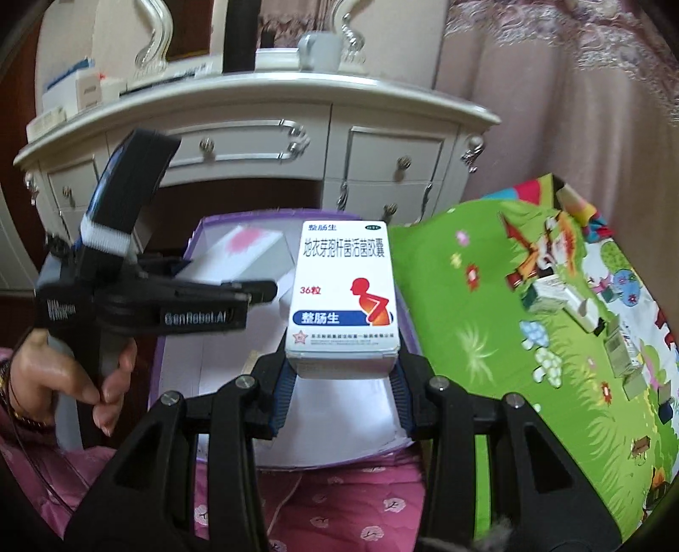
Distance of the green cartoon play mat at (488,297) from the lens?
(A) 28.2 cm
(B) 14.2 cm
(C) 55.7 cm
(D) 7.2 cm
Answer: A
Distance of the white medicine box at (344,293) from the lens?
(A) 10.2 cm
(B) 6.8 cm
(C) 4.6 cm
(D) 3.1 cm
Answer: A
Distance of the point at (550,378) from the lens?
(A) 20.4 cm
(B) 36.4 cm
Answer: A
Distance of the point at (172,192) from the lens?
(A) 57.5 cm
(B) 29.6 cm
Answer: A
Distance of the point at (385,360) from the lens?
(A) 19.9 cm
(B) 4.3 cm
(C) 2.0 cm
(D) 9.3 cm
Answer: D
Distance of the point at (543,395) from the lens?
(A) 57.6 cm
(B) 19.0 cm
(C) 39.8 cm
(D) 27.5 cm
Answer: B
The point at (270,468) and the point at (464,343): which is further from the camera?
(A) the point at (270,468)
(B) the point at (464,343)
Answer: B
